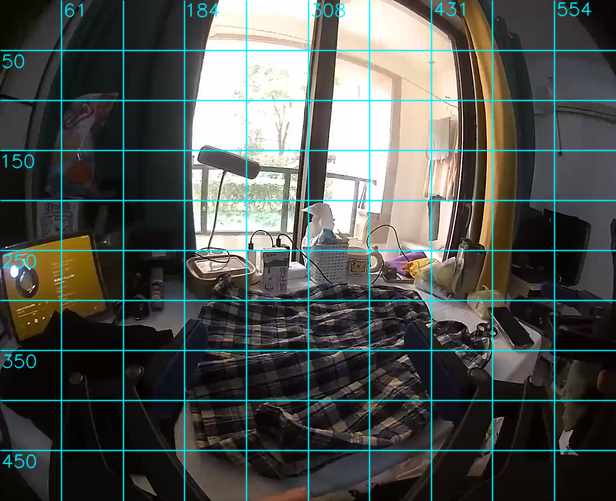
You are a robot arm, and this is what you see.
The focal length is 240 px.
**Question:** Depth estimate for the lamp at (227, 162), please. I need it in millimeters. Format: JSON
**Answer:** {"answer_mm": 496}

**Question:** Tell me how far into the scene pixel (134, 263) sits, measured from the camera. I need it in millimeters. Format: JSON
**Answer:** {"answer_mm": 433}

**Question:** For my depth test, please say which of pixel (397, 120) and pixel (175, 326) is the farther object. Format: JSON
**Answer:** {"answer": "pixel (397, 120)"}

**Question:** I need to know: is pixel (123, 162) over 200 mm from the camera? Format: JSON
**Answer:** {"answer": true}

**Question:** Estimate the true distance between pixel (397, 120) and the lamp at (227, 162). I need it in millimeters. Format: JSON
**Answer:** {"answer_mm": 2335}

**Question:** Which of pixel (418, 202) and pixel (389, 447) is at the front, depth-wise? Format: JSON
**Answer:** {"answer": "pixel (389, 447)"}

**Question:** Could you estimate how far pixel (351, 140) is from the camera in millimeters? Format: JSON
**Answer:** {"answer_mm": 2180}

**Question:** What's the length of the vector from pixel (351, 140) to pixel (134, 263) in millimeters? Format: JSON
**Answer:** {"answer_mm": 2276}

